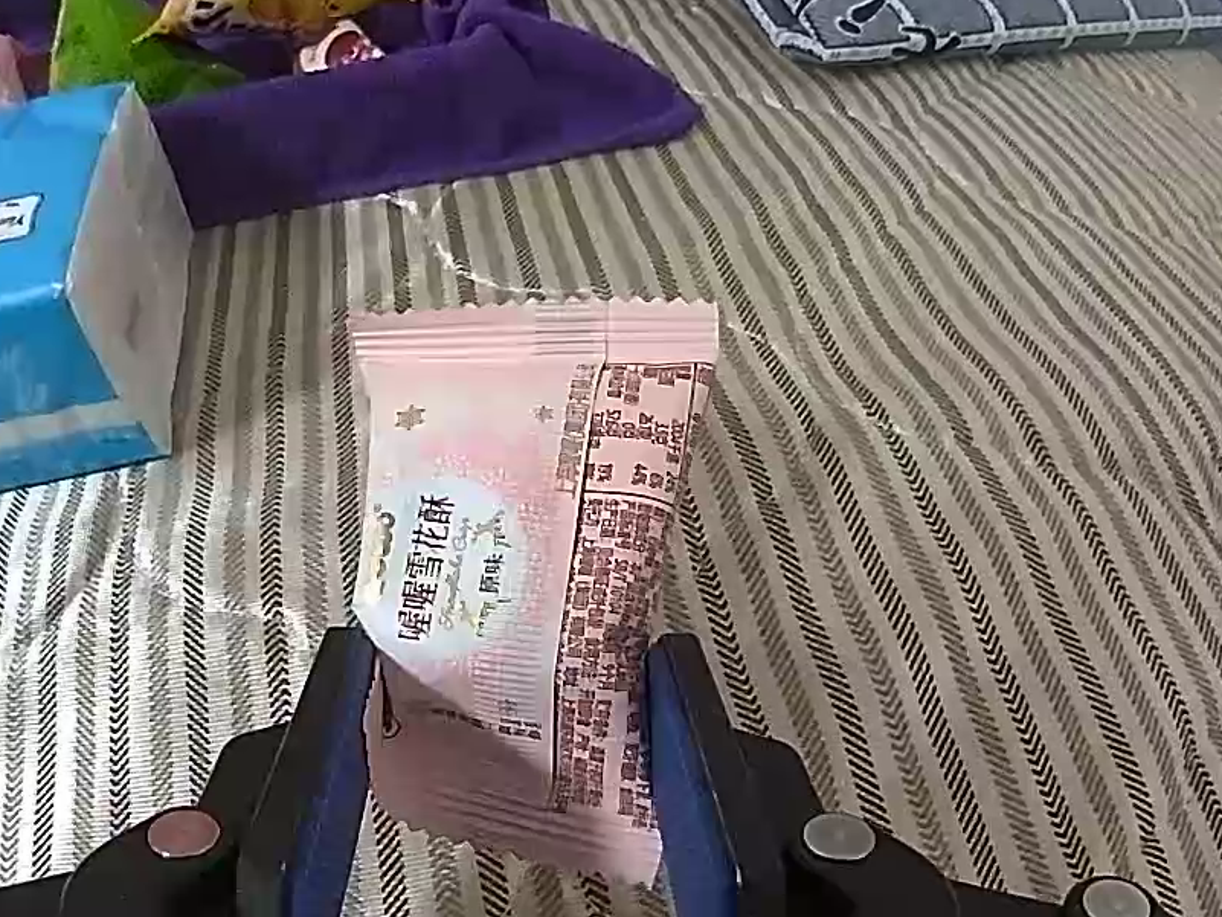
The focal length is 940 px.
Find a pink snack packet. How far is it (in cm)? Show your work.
Position in the image: (531, 437)
Edge pixels: (354, 592), (656, 592)
Span in pixels = 656 - 354 = 302 px
Real span: about 3.7 cm
Distance from the camera = focal length * real span / span in pixels = 940 * 3.7 / 302 = 11.5 cm
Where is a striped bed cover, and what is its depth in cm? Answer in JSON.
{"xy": [1123, 521], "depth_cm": 16.3}
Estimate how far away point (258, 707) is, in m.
0.16
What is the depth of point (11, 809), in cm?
14.4
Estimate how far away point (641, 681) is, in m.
0.11
